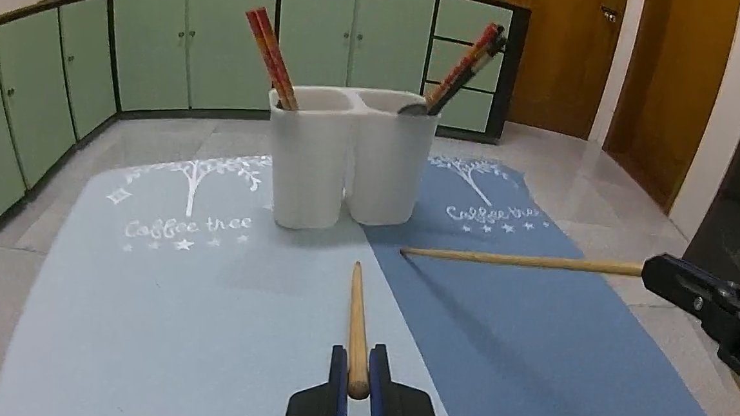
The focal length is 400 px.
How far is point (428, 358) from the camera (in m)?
0.28
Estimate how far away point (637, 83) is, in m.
2.02
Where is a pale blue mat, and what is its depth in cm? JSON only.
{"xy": [151, 332], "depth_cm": 26.2}
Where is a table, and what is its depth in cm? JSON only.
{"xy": [89, 386], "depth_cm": 21.7}
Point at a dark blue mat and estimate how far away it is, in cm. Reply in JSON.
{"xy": [538, 332], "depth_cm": 30.6}
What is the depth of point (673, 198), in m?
1.69
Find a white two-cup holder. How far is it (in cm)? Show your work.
Position in the image: (354, 158)
Edge pixels: (270, 153), (423, 168)
Size in the image = sqrt((423 - 270)^2 + (168 - 153)^2) = 154 px
Actual size: about 14.3 cm
Distance = focal length * actual size / size in the image = 400 * 14.3 / 154 = 37.1 cm
